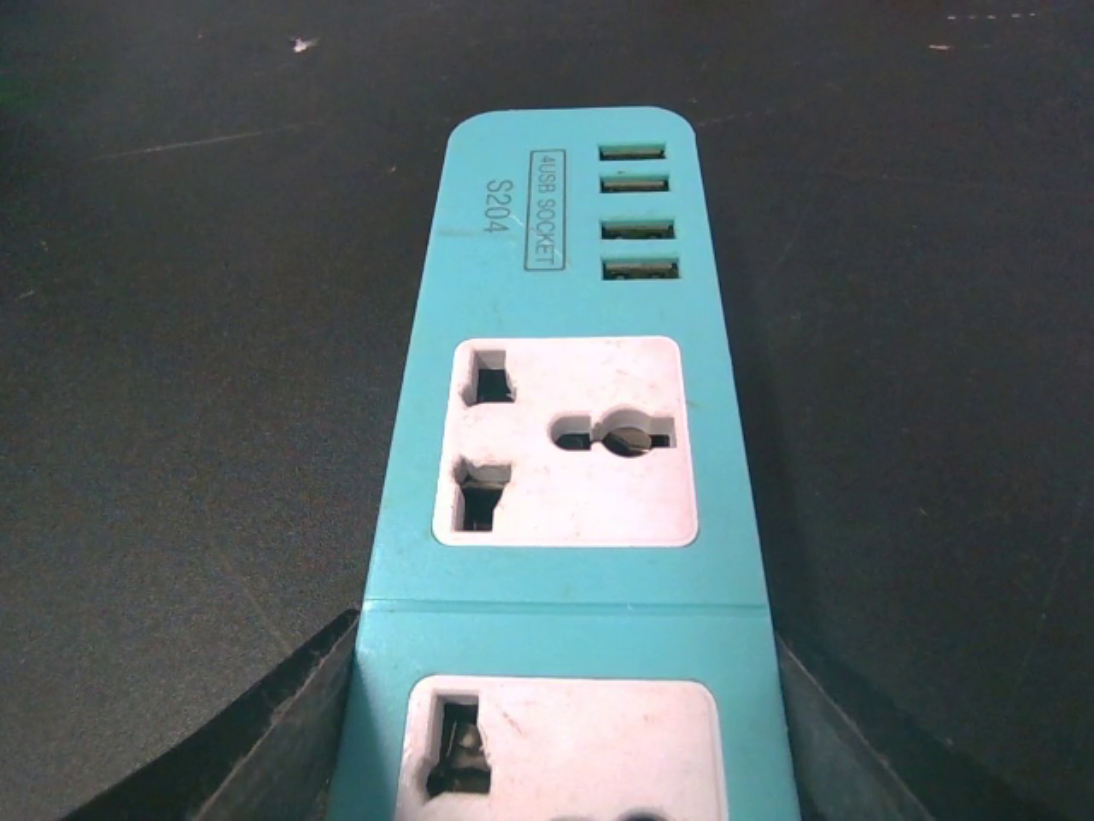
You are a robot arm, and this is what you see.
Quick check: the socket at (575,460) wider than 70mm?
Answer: No.
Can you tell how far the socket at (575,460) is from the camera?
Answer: The camera is 0.091m from the socket at (575,460).
